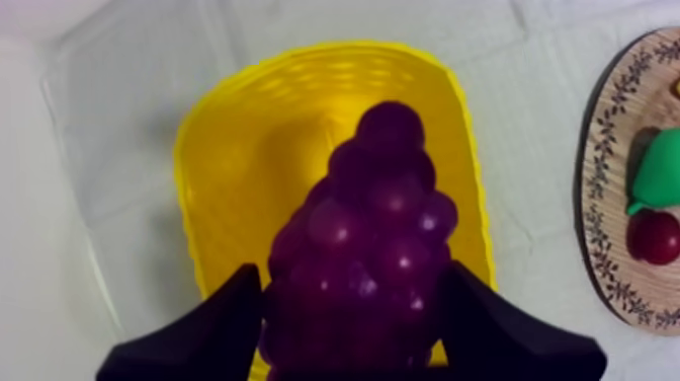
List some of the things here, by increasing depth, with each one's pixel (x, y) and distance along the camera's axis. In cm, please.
green toy pear: [656, 184]; 26.1 cm
red toy cherry: [653, 236]; 26.6 cm
wooden plate: [636, 96]; 28.2 cm
yellow plastic basket: [250, 152]; 33.2 cm

